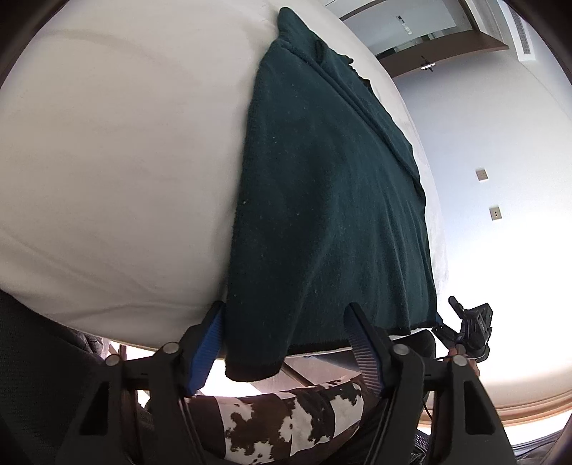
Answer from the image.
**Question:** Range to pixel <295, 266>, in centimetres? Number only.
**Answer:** 13.9

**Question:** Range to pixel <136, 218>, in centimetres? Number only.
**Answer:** 9.1

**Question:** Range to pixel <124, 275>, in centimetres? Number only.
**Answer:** 8.4

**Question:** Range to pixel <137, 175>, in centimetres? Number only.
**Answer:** 9.3

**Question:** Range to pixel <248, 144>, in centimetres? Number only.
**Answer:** 14.3

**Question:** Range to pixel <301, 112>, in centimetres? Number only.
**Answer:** 17.7

